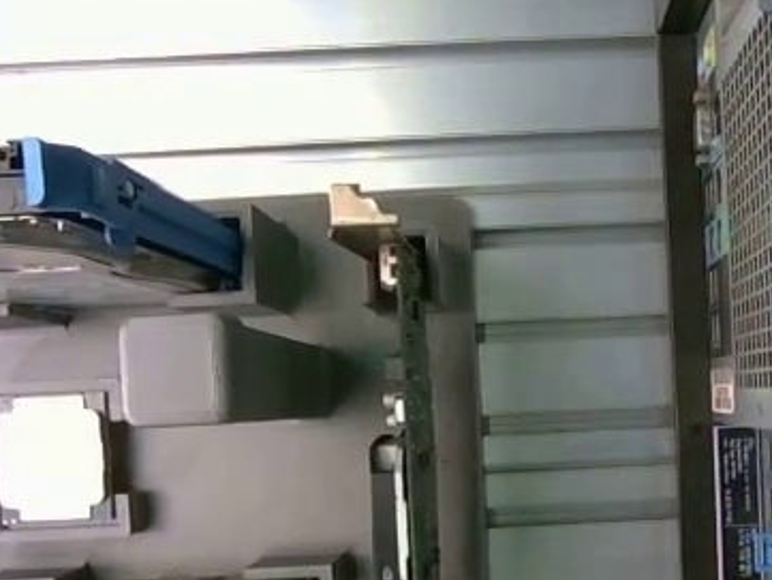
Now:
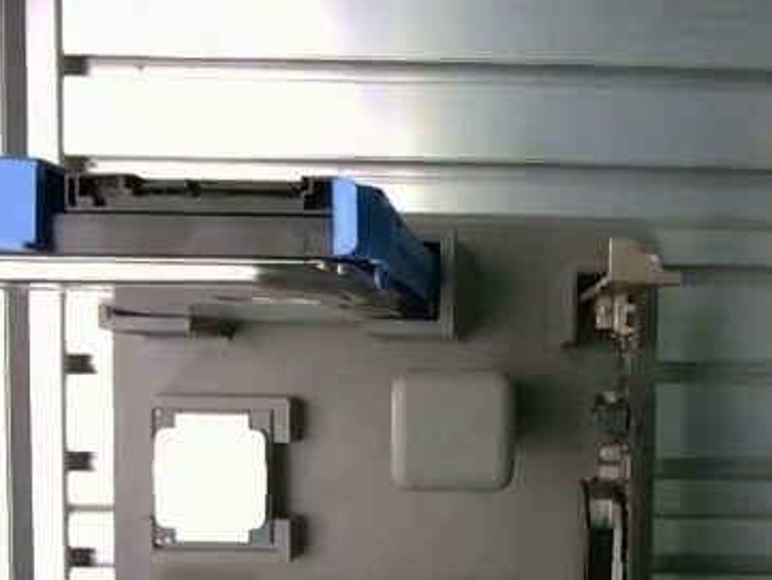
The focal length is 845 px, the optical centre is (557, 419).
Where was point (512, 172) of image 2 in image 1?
[327, 152]
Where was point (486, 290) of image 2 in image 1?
[305, 263]
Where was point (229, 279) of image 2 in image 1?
out of view
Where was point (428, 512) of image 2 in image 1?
[266, 480]
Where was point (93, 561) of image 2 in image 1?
out of view
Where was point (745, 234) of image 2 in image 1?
[552, 195]
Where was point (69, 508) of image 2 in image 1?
out of view
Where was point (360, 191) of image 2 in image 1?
[47, 147]
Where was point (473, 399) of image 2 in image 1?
[187, 336]
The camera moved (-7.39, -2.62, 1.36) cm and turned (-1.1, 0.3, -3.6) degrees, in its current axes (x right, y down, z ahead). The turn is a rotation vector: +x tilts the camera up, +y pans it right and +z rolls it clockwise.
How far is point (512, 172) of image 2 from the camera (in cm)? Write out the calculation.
In image 1: (327, 152)
Lens distortion: small
With the camera's turn undone = (327, 152) rotated by (1.1, -0.3, 3.6) degrees = (339, 119)
Shift in x = 339 - 512 = -173 px
Pixels from centre = 339 - 557 = -218 px
Depth = (focal length * move right - pixels from centre * move ahead) / shift = (845 * (-7.39) - (-218) * 1.36) / (-173) = (-6244.55 - (-296.48)) / (-173) = -5948.07 / (-173) = 34.4 cm
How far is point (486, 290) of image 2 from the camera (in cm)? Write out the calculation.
In image 1: (305, 263)
Lens distortion: small
With the camera's turn undone = (305, 263) rotated by (1.1, -0.3, 3.6) degrees = (310, 230)
Shift in x = 310 - 486 = -176 px
Pixels from centre = 310 - 557 = -247 px
Depth = (focal length * move right - pixels from centre * move ahead) / shift = (845 * (-7.39) - (-247) * 1.36) / (-176) = (-6244.55 - (-335.92)) / (-176) = -5908.63 / (-176) = 33.6 cm
